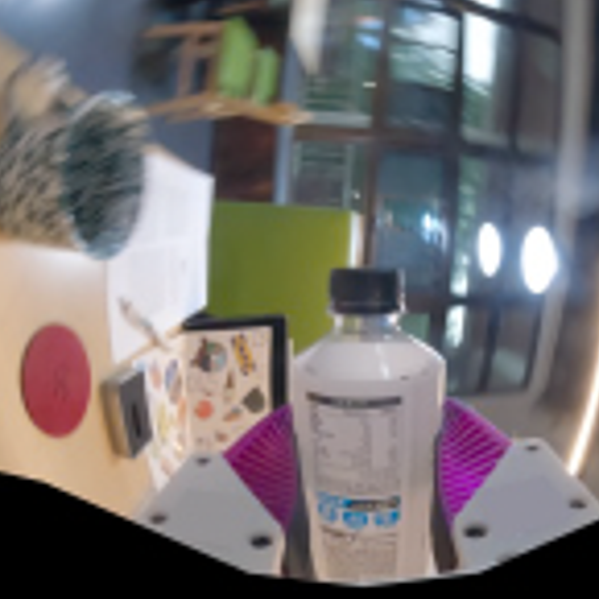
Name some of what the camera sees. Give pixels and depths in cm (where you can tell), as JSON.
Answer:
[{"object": "red disc", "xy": [59, 377]}, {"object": "green panel", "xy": [287, 262], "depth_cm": 113.4}, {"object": "pale tabletop", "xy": [6, 295]}, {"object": "clear plastic water bottle", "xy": [365, 419]}]

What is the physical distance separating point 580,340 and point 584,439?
2.058m

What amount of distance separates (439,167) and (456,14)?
144.8 centimetres

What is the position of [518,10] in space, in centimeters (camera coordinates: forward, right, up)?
(197.3, 185.0, 259.0)

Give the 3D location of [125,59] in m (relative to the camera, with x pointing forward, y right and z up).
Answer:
(1.181, -0.833, 0.993)

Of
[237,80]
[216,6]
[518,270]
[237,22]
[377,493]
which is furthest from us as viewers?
[518,270]

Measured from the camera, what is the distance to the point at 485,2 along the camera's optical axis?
2.019 m

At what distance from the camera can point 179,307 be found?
0.510 meters

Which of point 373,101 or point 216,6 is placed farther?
point 373,101

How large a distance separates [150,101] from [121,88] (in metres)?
0.283

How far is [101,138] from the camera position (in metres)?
0.170

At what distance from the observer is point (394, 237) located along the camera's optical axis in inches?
112.05

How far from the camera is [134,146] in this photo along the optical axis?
19.2 centimetres

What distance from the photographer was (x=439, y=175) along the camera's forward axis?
265.4 centimetres

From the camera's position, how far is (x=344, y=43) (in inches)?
94.22

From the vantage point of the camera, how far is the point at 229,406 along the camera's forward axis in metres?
0.577

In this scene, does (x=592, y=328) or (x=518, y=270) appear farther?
(x=518, y=270)

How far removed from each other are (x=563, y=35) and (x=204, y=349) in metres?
3.726
